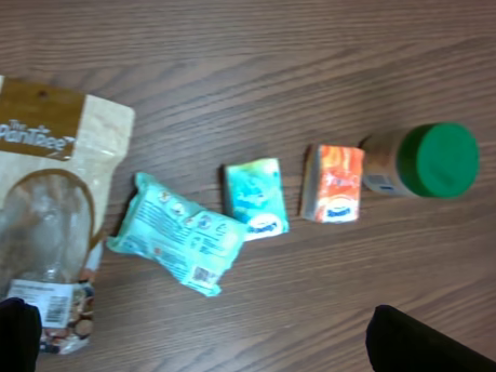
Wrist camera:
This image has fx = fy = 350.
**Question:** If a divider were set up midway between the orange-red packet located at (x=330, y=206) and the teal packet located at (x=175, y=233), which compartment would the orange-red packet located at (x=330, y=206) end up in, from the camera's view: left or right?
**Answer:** right

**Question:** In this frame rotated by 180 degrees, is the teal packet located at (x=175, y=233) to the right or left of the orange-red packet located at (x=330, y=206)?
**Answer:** right

